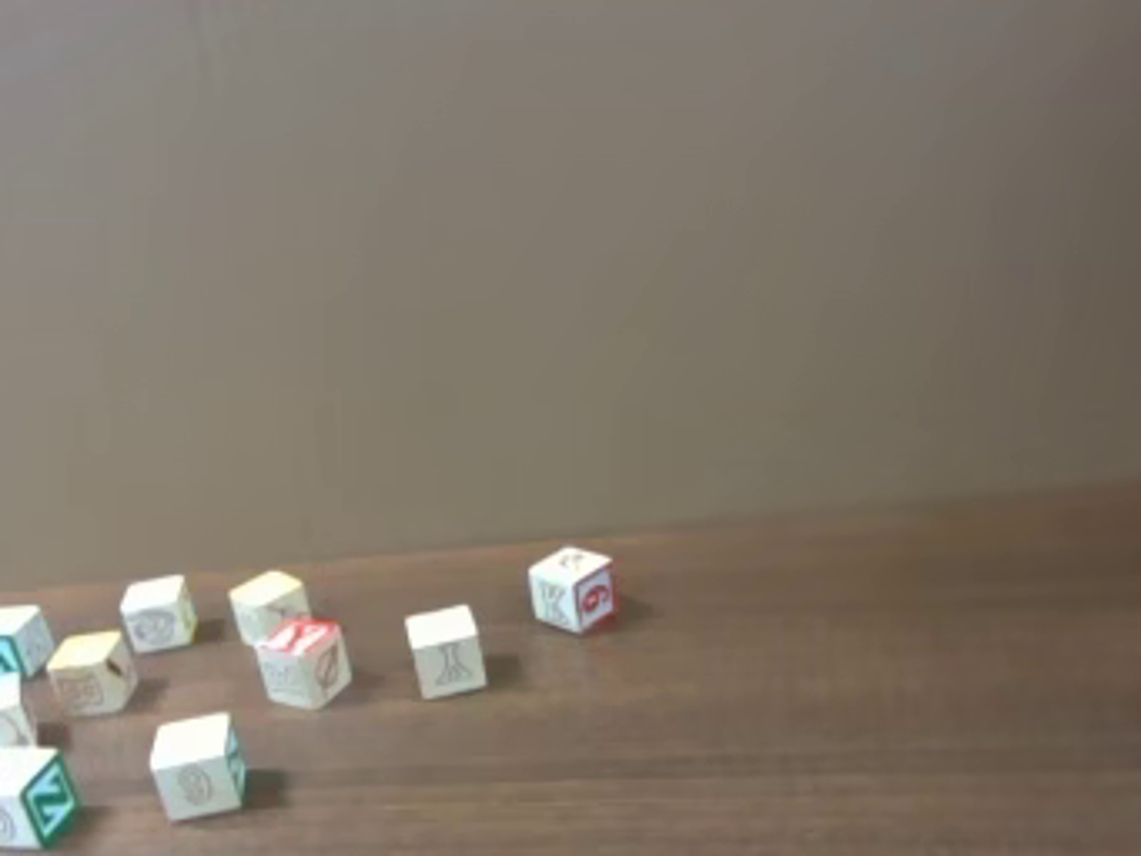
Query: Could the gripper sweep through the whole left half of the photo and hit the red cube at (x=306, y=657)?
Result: yes
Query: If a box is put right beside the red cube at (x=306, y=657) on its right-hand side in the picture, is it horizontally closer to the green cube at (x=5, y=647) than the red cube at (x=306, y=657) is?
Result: no
